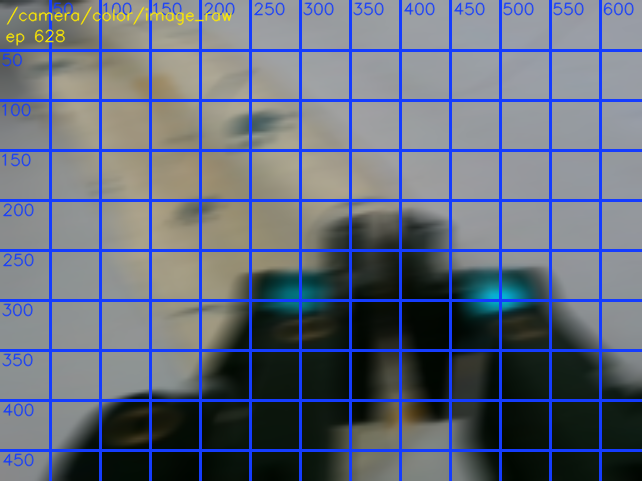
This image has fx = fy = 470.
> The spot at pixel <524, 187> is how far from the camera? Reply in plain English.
The range from the camera to the spot at pixel <524, 187> is 154 millimeters.
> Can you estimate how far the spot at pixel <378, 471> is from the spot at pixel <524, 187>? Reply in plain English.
Going straight from the spot at pixel <524, 187> to the spot at pixel <378, 471> covers 99 millimeters.
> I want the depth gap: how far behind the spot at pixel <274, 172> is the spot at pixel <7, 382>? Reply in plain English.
The depth offset of the spot at pixel <7, 382> relative to the spot at pixel <274, 172> is 45 millimeters.
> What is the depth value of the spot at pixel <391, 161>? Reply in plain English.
The spot at pixel <391, 161> lies at roughly 178 millimeters from the camera.
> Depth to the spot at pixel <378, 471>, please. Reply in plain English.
Along the camera's viewing axis, the spot at pixel <378, 471> is 128 millimeters out.
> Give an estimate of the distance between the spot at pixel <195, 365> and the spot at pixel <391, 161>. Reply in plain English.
A straight line from the spot at pixel <195, 365> to the spot at pixel <391, 161> would be 103 millimeters long.
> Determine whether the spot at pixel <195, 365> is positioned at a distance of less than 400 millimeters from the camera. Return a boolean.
True
